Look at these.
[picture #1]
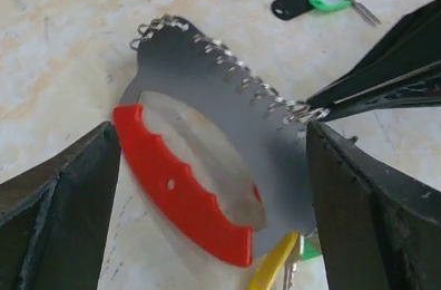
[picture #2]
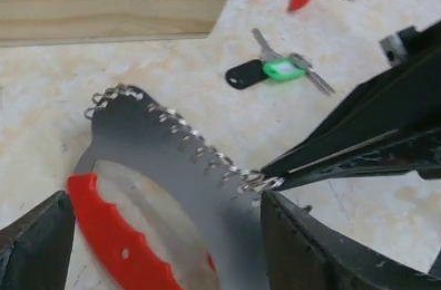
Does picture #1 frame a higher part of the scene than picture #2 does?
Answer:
no
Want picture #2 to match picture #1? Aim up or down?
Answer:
down
